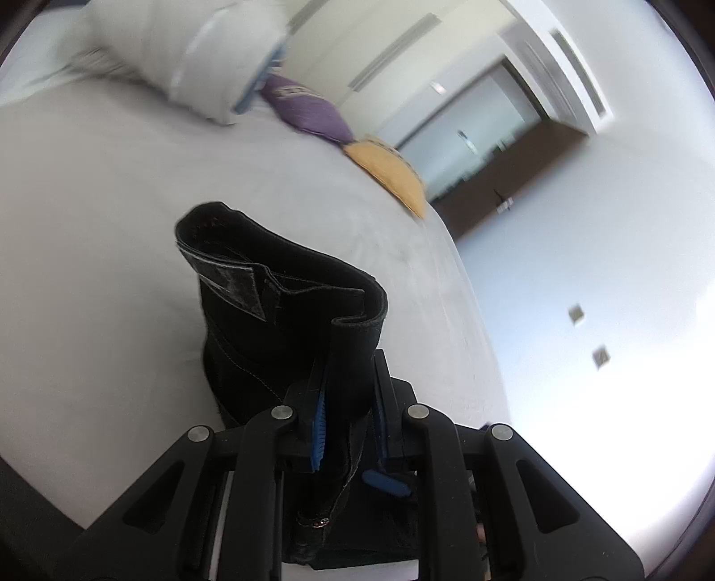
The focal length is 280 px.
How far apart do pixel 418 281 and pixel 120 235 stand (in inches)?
26.98

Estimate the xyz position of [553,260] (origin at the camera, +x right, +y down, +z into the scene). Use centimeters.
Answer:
(143.6, -18.6, 156.7)

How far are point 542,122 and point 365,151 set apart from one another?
2759 mm

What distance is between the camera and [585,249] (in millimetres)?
1365

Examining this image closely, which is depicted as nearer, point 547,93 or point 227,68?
point 227,68

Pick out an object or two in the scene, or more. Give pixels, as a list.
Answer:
- white bed sheet (90,224)
- white duvet (188,58)

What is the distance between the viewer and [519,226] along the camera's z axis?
1983mm

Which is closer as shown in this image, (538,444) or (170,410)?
(170,410)

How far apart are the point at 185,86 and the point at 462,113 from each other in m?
3.567

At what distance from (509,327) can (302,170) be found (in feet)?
5.378

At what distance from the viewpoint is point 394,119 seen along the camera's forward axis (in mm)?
2413

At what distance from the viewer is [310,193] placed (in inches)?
23.90

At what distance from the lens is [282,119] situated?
787 millimetres

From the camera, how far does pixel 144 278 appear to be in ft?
0.767

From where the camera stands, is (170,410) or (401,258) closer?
(170,410)

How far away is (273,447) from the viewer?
6.3cm

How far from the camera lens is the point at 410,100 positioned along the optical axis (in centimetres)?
190.0

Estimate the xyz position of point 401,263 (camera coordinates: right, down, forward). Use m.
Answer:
(0.134, -0.062, 0.728)
